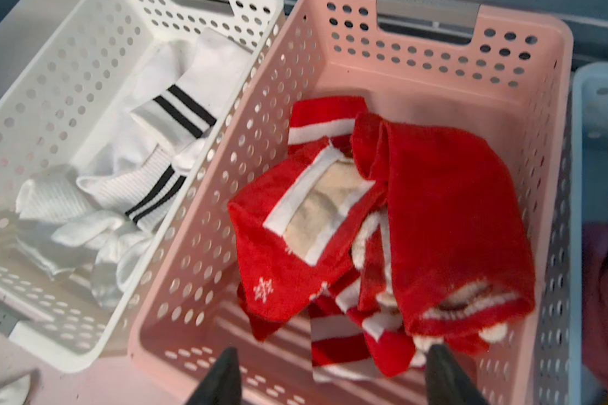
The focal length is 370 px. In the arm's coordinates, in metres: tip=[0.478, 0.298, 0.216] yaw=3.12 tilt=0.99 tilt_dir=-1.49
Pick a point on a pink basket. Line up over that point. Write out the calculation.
Pink basket: at (491, 87)
Where the gripper would land: (363, 370)
Offset right in the picture ≈ 0.124 m
Offset up in the picture ≈ 0.212 m
Picture right, in the arm's axes = (cos(yaw), sin(yaw)) = (cos(3.12), sin(3.12)) = (-1.000, 0.022)
Picture up, in the arm's axes = (-sin(yaw), cos(yaw)) = (-0.022, -1.000)
Move = offset right × picture right + offset up × picture up = 0.124 × (-1.000, 0.022) + 0.212 × (-0.022, -1.000) = (-0.129, -0.209) m
Target = tip + move = (0.478, 0.298) + (-0.129, -0.209) = (0.349, 0.089) m
Distance to move = √((-0.129)² + (-0.209)²) = 0.246 m
Lined up already (within 0.02 m)? 0.246 ≥ 0.02, so no
